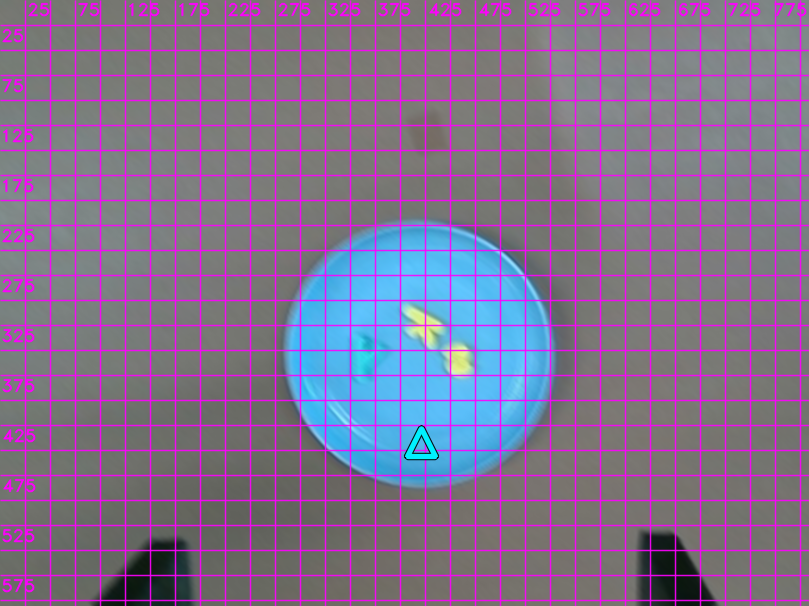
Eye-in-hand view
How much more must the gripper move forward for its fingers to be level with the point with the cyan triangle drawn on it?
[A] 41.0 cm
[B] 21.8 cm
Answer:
A
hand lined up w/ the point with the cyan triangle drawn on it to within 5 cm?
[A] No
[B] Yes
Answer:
A
